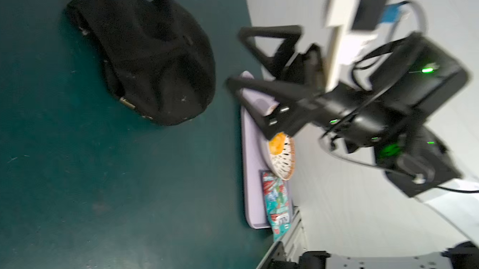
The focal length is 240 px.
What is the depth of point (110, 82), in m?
0.30
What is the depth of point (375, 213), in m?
0.71
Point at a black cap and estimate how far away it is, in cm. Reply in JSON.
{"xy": [157, 52], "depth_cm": 29.2}
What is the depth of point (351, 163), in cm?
72.3
